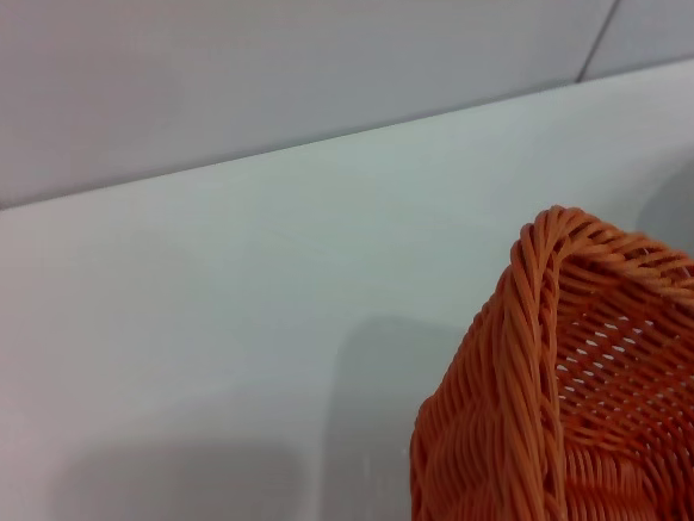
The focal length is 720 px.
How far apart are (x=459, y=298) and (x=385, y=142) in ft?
0.405

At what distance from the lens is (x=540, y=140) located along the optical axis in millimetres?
487

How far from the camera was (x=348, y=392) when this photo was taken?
1.183 ft

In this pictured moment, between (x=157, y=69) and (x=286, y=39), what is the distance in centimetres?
7.3

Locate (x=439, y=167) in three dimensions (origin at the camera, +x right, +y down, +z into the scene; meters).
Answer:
(0.058, -0.058, 0.458)

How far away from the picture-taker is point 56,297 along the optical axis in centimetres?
37.5

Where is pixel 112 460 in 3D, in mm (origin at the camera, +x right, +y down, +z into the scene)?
(-106, 91, 329)

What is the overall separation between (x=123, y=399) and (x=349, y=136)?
8.60 inches

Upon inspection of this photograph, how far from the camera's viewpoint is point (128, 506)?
1.045ft

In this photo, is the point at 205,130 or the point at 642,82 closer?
the point at 205,130

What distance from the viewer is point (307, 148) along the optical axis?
0.456m

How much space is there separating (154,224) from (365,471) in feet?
0.593

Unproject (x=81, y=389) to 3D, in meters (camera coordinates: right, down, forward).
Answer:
(-0.127, 0.062, 0.347)

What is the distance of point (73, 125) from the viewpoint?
38.3cm

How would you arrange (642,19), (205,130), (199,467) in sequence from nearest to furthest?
(199,467), (205,130), (642,19)

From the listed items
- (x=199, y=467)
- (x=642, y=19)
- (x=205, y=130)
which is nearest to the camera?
(x=199, y=467)

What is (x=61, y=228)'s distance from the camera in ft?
1.315

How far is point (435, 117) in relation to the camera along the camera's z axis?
487 millimetres

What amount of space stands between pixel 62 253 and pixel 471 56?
28.0 cm

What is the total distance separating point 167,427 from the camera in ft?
1.117

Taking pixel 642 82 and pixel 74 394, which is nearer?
pixel 74 394

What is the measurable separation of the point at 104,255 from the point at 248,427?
127 millimetres
